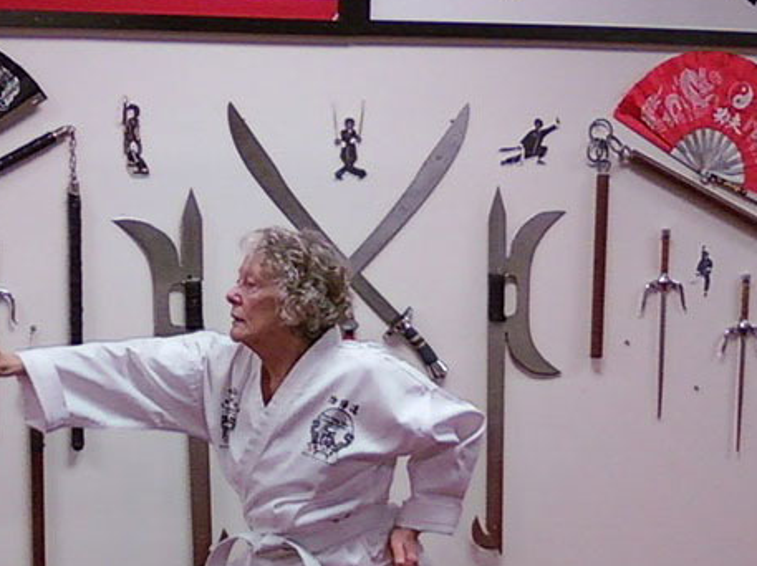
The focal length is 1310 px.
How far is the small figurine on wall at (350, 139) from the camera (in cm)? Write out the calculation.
Edge pixels: (361, 107), (363, 180)
Actual size ≈ 17.5 cm
Apparent size = sqrt((363 - 361)^2 + (180 - 107)^2) = 73 px
Depth = focal length * actual size / apparent size = 1310 * 17.5 / 73 = 314.0 cm
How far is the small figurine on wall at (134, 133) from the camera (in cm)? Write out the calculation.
Edge pixels: (127, 99), (138, 176)
Actual size ≈ 18.0 cm
Apparent size = sqrt((138 - 127)^2 + (176 - 99)^2) = 78 px
Depth = focal length * actual size / apparent size = 1310 * 18.0 / 78 = 302.3 cm
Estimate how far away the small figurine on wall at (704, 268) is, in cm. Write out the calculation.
Edge pixels: (709, 251), (702, 293)
Actual size ≈ 11.1 cm
Apparent size = sqrt((709 - 702)^2 + (293 - 251)^2) = 43 px
Depth = focal length * actual size / apparent size = 1310 * 11.1 / 43 = 338.2 cm
